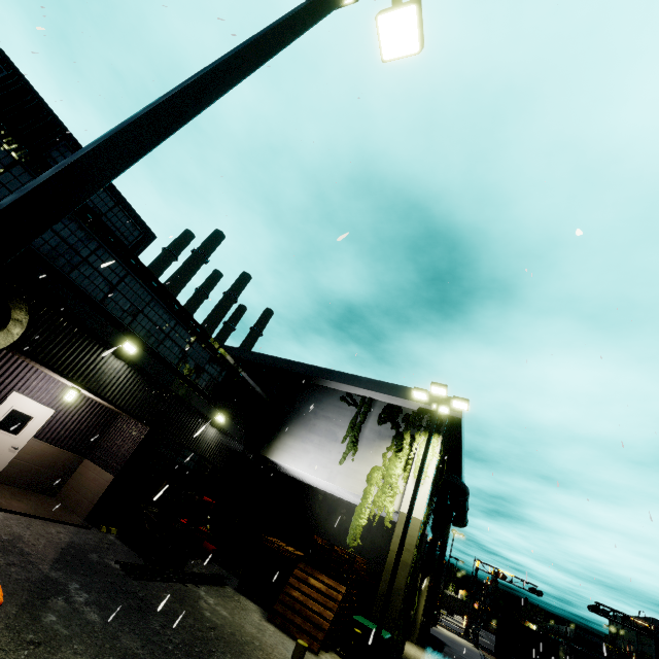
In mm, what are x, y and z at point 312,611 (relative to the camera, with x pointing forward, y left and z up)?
(11977, 618, -10236)

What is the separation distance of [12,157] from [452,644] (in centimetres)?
4104

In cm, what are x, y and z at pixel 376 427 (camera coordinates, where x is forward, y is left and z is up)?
(1762, -251, -526)

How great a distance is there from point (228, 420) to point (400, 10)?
16.1 meters

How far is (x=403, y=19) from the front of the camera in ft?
17.3

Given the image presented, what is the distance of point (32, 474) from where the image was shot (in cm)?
1138

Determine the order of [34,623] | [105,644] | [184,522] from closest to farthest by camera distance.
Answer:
1. [34,623]
2. [105,644]
3. [184,522]

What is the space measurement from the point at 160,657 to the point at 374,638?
25.1 ft

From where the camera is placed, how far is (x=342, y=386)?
19156 millimetres

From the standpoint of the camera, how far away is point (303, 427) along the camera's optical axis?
744 inches

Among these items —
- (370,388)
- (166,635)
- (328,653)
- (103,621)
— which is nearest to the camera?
(103,621)

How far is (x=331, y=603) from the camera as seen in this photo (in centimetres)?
1107

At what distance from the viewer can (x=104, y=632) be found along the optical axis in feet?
19.4

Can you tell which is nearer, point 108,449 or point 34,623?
point 34,623

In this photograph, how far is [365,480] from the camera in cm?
1614

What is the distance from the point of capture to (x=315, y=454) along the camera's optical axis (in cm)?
1770

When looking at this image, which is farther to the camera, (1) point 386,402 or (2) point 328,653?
(1) point 386,402

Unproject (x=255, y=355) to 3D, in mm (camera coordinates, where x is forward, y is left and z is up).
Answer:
(22188, 4958, -1768)

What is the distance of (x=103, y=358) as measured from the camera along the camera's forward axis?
11.0m

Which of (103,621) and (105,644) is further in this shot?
(103,621)

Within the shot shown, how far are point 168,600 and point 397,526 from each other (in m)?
9.12

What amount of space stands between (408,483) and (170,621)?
1041 cm

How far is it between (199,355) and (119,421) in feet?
13.1
